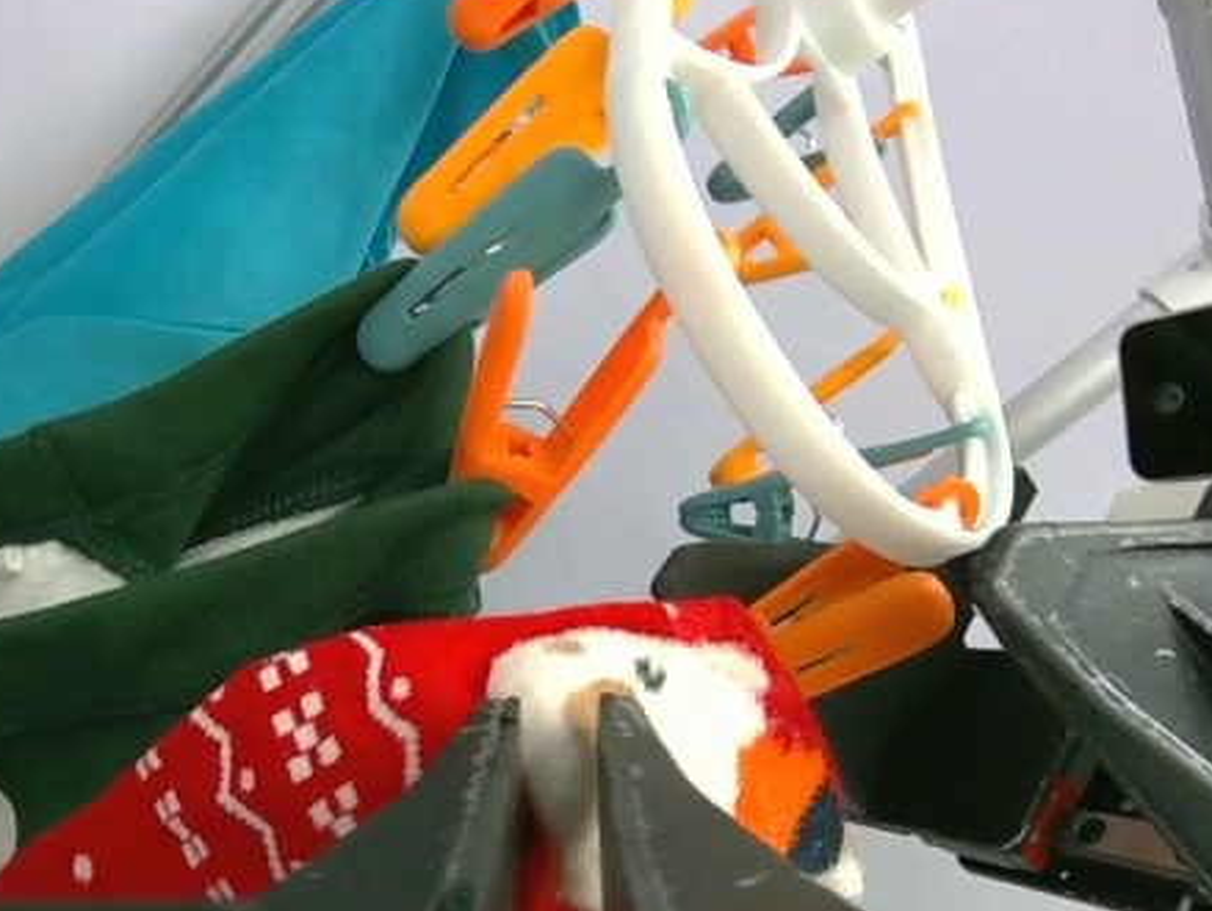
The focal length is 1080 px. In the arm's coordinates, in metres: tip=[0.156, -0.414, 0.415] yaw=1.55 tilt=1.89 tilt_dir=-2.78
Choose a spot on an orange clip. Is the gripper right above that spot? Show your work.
Orange clip: at (850, 616)
Going straight down, the gripper lands at: (555, 722)
Gap right in the image ≈ 0.043 m
Gap up in the image ≈ 0.057 m
Image right, in the arm's axes = (cos(yaw), sin(yaw)) = (cos(1.55), sin(1.55)) = (0.021, 1.000)
Image up, in the arm's axes = (-sin(yaw), cos(yaw)) = (-1.000, 0.021)
Move = gap right · image right + gap up · image up = 0.043 · (0.021, 1.000) + 0.057 · (-1.000, 0.021) = (-0.056, 0.044) m
Target = tip + move = (0.156, -0.414) + (-0.056, 0.044) = (0.100, -0.370) m
Length of the move = √((-0.056)² + 0.044²) = 0.071 m
Lined up (within 0.02 m)? 0.071 ≥ 0.02, so no
